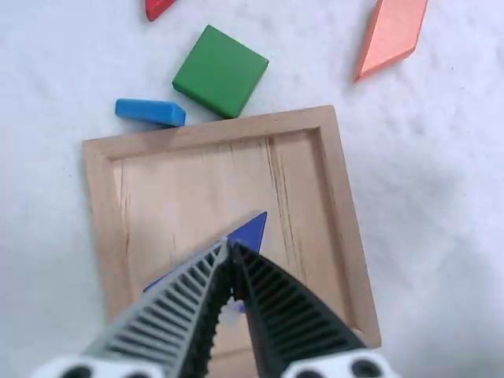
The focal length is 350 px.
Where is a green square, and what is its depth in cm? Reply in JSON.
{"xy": [219, 75], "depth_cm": 17.4}
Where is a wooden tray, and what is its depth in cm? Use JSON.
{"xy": [170, 189], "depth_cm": 17.4}
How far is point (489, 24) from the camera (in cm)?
19.8
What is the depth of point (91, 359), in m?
0.08
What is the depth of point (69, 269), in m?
0.17
